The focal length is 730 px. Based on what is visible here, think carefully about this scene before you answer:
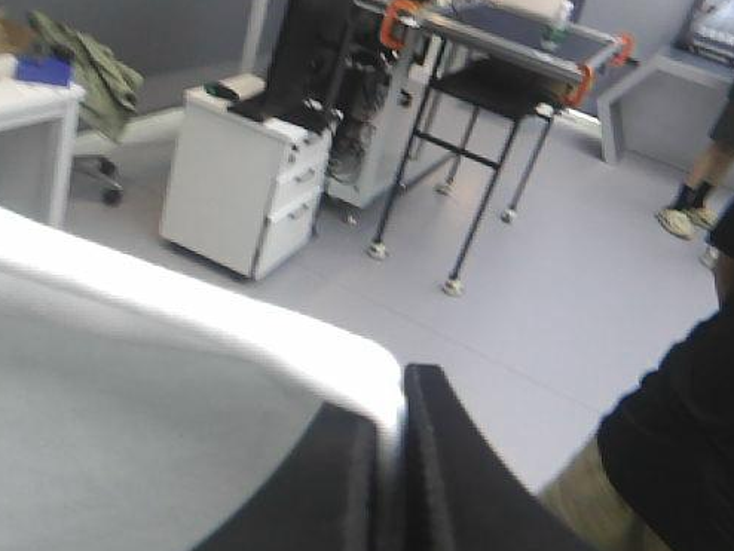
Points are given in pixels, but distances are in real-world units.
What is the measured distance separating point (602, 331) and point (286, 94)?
170.3 cm

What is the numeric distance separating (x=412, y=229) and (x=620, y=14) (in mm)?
2457

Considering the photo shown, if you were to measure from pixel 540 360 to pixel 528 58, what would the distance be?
1.15 m

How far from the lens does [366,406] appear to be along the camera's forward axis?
10.2 centimetres

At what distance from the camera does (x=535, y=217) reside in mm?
4020

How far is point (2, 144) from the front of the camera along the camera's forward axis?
7.383 feet

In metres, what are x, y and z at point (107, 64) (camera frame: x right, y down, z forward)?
(-0.829, -0.677, 2.340)

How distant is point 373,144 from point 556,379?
1.23m

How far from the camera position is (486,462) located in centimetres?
8.9

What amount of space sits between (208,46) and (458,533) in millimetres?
4025

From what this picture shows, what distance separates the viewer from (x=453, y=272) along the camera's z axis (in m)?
3.11

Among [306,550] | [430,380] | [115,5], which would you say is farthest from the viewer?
[115,5]

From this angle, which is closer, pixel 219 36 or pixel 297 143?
pixel 297 143

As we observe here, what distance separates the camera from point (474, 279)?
3235 mm

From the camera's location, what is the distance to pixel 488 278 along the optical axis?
3.28 metres

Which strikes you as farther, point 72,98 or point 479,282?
point 479,282

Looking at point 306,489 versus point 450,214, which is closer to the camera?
point 306,489

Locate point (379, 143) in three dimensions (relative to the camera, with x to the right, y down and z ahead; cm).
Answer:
(5.5, -57.5, 315.2)

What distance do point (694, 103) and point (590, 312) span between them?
7.625ft

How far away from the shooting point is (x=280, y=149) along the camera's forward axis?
2420mm

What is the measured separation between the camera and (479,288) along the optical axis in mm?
3184

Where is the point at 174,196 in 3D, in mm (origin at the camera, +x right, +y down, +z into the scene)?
(-694, -286, 2658)

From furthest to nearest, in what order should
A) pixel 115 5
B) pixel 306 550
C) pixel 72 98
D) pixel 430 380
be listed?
pixel 115 5, pixel 72 98, pixel 430 380, pixel 306 550
